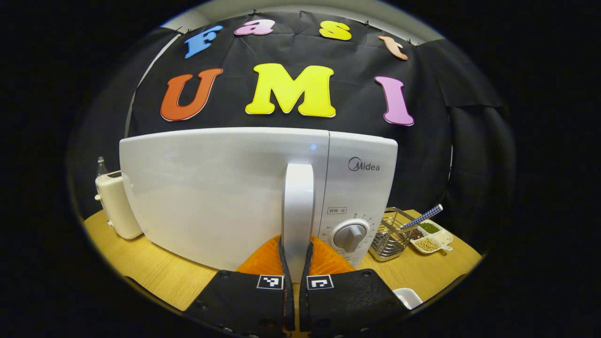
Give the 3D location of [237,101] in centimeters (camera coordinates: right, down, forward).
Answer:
(-25.7, -33.5, 53.1)

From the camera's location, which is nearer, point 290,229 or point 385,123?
point 290,229

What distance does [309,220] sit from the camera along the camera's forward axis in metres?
0.114

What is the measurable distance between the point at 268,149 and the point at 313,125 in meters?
0.490

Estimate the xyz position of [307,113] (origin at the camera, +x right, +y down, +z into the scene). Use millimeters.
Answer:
(36, -262, 563)

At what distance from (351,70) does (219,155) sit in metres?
0.763

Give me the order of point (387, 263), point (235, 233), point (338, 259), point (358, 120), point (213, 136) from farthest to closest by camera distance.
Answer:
point (358, 120) → point (387, 263) → point (235, 233) → point (213, 136) → point (338, 259)

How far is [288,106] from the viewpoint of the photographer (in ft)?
1.826

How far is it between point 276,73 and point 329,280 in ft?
2.395

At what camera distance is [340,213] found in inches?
6.02

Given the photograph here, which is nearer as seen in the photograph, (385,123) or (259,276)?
(259,276)

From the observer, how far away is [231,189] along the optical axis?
0.460 feet

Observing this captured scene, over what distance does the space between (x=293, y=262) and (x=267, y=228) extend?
0.052 meters

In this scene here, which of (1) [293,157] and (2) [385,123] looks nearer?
(1) [293,157]

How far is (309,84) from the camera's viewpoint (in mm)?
547

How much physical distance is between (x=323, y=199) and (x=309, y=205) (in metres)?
0.039

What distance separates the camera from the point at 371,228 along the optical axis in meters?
0.163

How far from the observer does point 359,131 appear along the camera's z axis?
0.581m

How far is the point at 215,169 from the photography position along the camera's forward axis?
13.5 cm

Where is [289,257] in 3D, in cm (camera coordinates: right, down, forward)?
(-0.8, 9.0, 11.7)

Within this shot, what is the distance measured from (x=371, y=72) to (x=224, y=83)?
719 millimetres

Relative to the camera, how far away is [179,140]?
0.125 metres

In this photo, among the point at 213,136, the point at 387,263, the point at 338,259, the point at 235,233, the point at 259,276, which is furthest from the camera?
the point at 387,263
